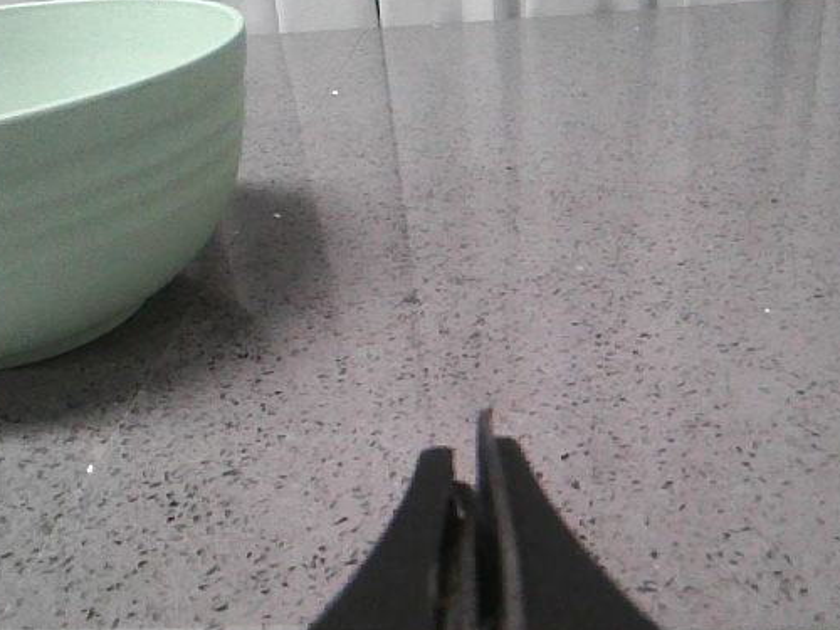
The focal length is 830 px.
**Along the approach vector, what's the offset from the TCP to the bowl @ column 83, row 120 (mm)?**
120

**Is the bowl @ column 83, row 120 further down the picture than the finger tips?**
No.

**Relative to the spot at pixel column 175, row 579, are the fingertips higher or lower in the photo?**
Higher.

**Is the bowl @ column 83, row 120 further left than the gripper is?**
Yes.

